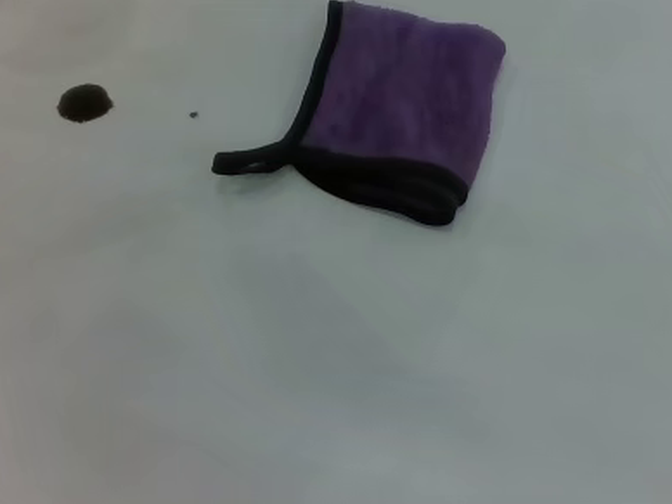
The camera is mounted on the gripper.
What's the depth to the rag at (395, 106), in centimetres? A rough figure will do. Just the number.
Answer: 57
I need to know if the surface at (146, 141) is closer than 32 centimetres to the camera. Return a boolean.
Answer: False
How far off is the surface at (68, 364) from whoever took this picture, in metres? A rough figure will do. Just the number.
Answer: 0.51
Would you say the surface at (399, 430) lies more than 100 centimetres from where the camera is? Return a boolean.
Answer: False
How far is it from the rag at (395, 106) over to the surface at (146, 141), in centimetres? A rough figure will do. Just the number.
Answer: 14
